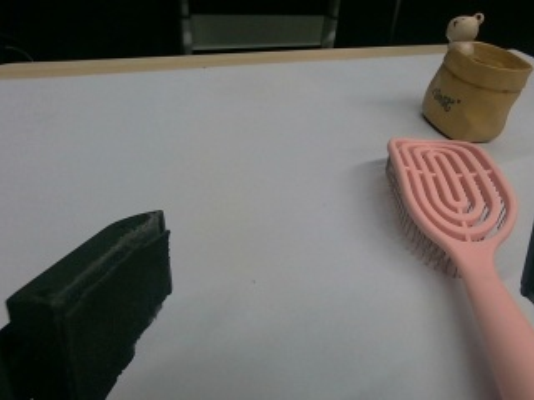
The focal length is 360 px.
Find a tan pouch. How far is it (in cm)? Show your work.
Pixel: (476, 90)
Endpoints: (441, 64), (514, 100)
Apparent size = sqrt((514 - 441)^2 + (100 - 64)^2) = 81 px
Real size: about 7.4 cm
Distance from the camera = focal length * real size / apparent size = 360 * 7.4 / 81 = 32.9 cm
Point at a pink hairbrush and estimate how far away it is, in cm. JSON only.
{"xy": [454, 215], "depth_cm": 21.8}
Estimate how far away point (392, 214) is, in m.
0.257
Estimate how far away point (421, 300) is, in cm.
20.2
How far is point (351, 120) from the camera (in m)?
0.358
